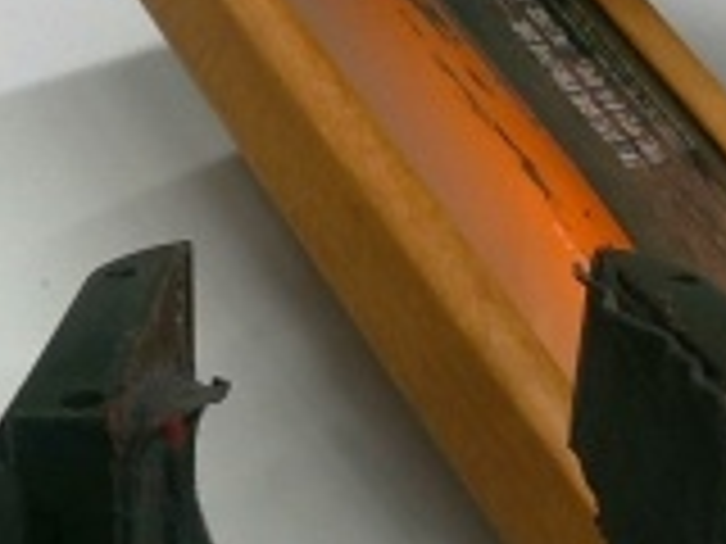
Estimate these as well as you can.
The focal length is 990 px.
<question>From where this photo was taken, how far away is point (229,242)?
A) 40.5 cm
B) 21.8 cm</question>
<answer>B)</answer>
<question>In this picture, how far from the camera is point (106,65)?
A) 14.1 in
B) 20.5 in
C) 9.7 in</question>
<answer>C)</answer>
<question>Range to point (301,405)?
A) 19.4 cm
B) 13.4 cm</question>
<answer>A)</answer>
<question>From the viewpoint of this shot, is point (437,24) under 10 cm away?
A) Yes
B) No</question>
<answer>B)</answer>
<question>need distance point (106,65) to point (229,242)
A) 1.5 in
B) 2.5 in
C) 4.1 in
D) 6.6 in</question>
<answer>B)</answer>
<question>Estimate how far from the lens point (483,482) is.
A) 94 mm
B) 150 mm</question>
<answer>B)</answer>
